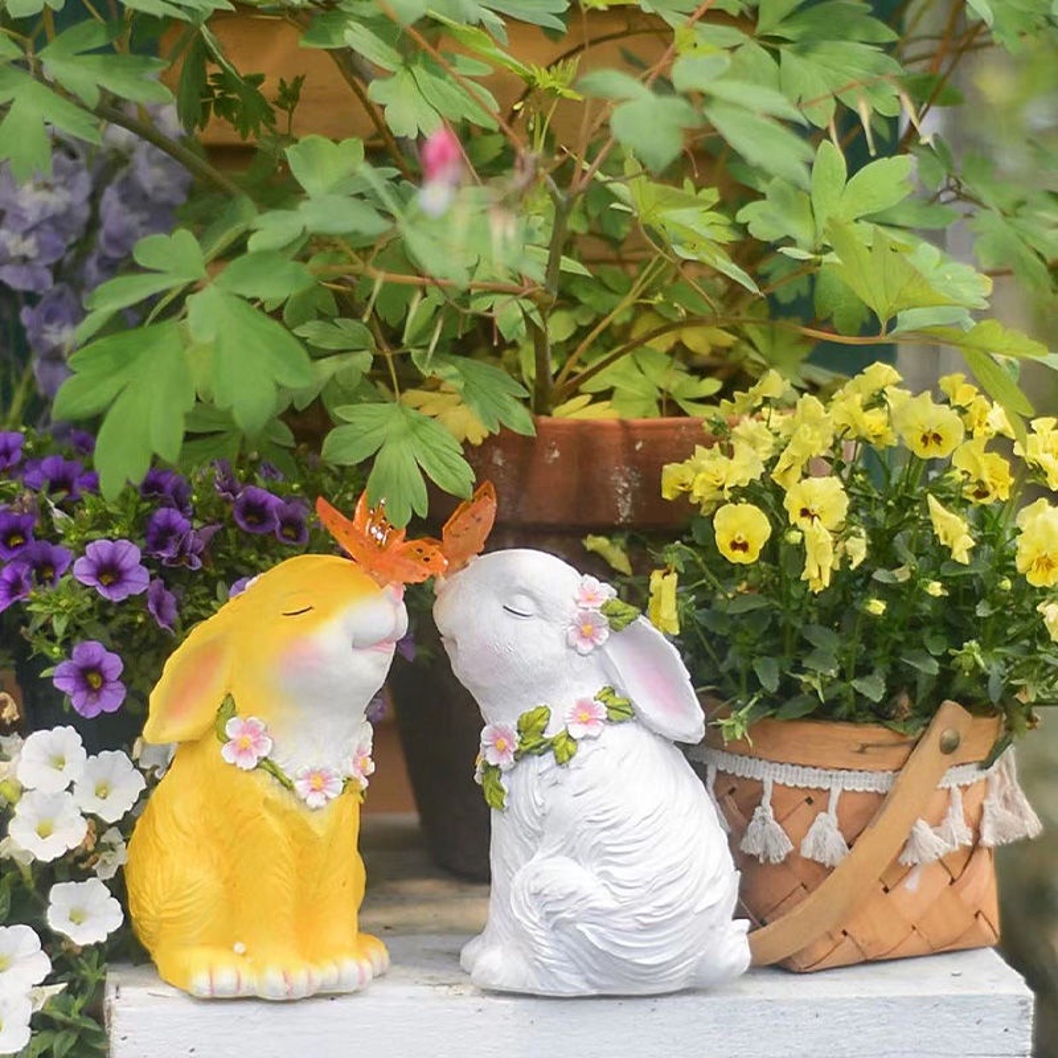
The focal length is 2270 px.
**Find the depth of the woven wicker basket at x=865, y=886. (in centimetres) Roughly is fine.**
98 centimetres

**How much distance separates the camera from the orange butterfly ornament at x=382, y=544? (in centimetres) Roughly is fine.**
95 centimetres

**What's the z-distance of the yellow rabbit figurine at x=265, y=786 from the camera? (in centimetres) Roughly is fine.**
94 centimetres

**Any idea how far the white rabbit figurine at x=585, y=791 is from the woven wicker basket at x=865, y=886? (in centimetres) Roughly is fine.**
13 centimetres

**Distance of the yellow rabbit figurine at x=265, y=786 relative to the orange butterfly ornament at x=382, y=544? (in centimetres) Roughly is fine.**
11 centimetres

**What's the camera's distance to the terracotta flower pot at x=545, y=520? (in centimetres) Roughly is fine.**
105 centimetres

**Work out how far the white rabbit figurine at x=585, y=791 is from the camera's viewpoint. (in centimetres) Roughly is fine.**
94 centimetres

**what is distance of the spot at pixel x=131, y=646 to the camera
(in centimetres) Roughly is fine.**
102 centimetres

